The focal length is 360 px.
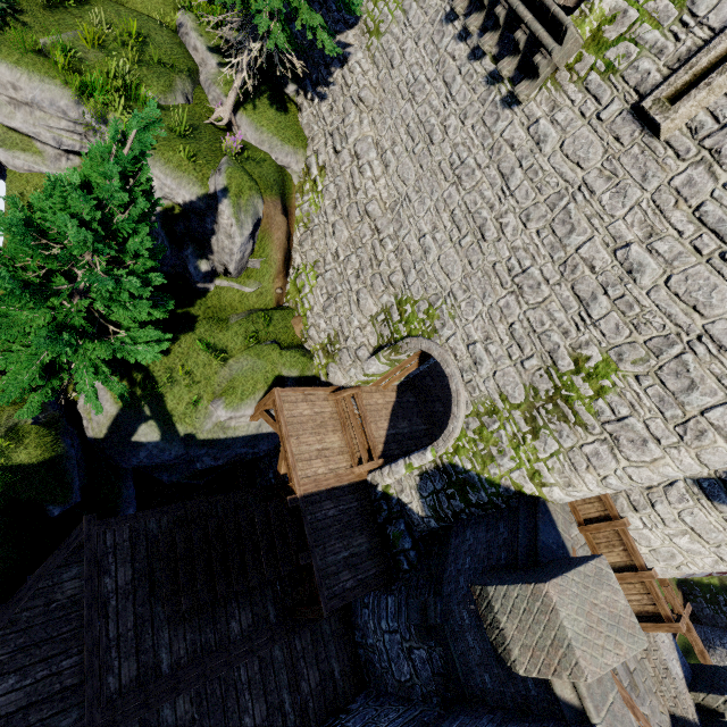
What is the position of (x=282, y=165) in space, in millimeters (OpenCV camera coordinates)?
(-2945, -7187, 13180)

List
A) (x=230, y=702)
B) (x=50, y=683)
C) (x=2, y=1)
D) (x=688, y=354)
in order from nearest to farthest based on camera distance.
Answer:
1. (x=688, y=354)
2. (x=50, y=683)
3. (x=230, y=702)
4. (x=2, y=1)

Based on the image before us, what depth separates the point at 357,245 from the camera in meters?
11.9

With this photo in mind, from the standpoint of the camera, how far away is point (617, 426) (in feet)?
21.8

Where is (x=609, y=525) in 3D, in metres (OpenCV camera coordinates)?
(6.32, 4.16, 9.34)

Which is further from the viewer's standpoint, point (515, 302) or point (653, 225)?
point (515, 302)

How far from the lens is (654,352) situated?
625cm

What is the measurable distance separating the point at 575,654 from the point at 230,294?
499 inches

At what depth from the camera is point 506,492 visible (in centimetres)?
827

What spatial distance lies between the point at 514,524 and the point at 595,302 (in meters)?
4.91

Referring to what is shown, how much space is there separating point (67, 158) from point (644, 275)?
14.8 meters

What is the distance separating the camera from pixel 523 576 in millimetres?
6418

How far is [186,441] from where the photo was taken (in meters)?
11.5

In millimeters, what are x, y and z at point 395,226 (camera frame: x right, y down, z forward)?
(988, -4177, 11094)

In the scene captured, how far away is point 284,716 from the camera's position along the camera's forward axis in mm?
9078

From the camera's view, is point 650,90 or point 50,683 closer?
point 650,90

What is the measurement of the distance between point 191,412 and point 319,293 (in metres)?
5.79

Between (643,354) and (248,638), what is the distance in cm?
1112

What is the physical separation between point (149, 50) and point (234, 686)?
18.6 m

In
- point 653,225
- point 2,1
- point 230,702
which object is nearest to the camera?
point 653,225

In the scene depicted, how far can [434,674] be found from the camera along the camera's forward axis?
870 cm

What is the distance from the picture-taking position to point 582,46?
722 centimetres

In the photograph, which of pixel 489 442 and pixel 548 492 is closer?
pixel 548 492
